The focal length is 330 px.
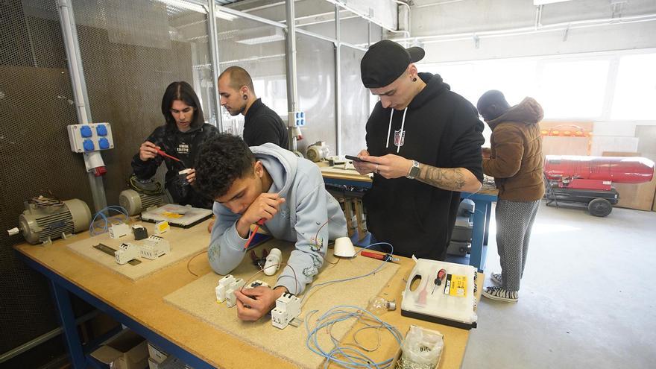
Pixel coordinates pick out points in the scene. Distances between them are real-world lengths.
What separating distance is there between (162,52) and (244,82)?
65cm

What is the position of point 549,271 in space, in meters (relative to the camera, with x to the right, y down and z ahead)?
(1.98, 0.78, 2.97)

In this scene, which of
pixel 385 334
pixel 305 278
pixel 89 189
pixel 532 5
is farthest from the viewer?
pixel 532 5

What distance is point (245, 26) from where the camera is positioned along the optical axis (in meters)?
2.75

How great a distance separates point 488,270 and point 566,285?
59 centimetres

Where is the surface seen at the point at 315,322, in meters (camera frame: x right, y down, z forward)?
(-0.03, 0.38, 0.92)

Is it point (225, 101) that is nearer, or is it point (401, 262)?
point (401, 262)

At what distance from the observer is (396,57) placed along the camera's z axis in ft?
3.93

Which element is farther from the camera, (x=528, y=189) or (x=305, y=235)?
(x=528, y=189)

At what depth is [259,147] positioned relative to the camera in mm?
1282

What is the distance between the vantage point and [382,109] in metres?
1.46

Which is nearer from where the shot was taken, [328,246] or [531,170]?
[328,246]

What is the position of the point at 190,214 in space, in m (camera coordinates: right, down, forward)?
(-0.77, 0.17, 1.84)

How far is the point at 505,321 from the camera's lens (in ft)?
7.58

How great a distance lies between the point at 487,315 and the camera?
238 centimetres

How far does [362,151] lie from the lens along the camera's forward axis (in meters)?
1.48

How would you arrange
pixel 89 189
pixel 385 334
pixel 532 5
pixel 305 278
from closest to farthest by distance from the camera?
pixel 385 334, pixel 305 278, pixel 89 189, pixel 532 5

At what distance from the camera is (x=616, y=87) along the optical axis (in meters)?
4.71

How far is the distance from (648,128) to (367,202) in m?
5.27

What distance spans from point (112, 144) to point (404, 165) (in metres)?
1.71

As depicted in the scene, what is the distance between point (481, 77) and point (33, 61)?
5.77 metres

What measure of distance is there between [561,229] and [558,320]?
2.02 meters

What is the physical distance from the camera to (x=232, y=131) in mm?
2779
